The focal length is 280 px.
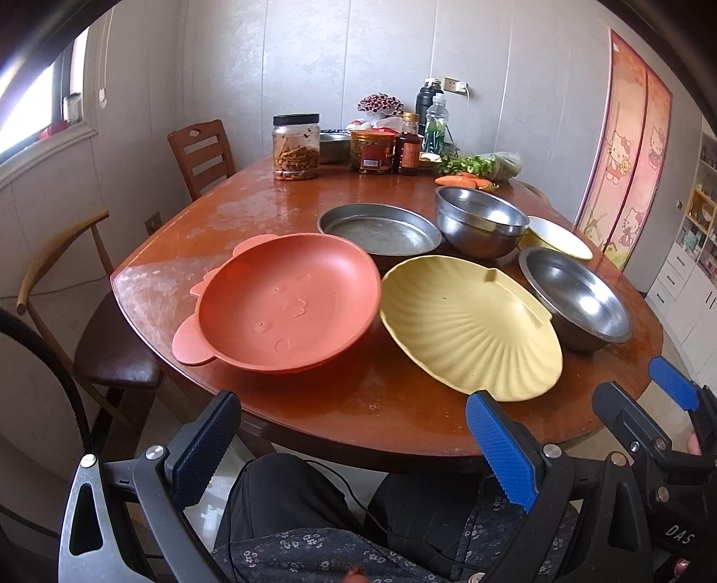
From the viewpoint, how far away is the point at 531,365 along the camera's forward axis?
0.17 m

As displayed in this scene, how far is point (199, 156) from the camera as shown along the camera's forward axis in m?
0.94

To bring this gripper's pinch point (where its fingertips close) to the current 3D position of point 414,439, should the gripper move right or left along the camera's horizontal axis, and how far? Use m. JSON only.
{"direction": "right", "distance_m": 0.034}

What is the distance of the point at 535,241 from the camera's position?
282 millimetres

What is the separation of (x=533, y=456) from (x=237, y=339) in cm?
18.4

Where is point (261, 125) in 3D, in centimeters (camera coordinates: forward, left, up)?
(108.4, 47.1, 93.6)

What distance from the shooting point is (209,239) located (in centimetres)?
30.8

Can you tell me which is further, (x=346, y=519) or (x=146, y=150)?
(x=146, y=150)

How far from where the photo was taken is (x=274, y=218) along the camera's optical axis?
35.3 centimetres

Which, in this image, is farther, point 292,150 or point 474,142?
point 474,142

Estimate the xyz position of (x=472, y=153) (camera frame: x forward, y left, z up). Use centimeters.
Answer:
(115.7, -60.0, 82.4)

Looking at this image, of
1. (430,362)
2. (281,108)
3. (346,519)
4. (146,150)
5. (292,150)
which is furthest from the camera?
(281,108)

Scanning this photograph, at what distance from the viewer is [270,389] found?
16.6cm

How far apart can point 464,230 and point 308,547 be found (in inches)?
13.88

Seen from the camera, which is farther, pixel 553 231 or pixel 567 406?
pixel 553 231

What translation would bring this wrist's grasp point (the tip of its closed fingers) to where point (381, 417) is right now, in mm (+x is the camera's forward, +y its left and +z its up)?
(25, -16, -27)

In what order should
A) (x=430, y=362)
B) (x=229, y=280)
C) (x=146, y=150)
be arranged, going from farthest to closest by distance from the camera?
(x=146, y=150) > (x=229, y=280) > (x=430, y=362)

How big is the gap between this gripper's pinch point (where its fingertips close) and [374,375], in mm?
49

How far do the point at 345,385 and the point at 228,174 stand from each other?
1.43 m

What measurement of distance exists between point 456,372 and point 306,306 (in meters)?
0.12

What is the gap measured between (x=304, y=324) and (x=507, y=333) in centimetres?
16.4

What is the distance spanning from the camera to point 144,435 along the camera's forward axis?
0.75m

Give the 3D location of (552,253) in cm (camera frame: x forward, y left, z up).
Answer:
(25.0, -22.3, 6.8)

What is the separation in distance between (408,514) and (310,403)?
29.0 centimetres

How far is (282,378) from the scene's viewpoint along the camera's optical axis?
172 millimetres

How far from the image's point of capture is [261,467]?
13.94 inches

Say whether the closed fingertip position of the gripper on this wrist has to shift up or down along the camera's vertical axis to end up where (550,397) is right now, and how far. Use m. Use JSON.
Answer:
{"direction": "down", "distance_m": 0.029}
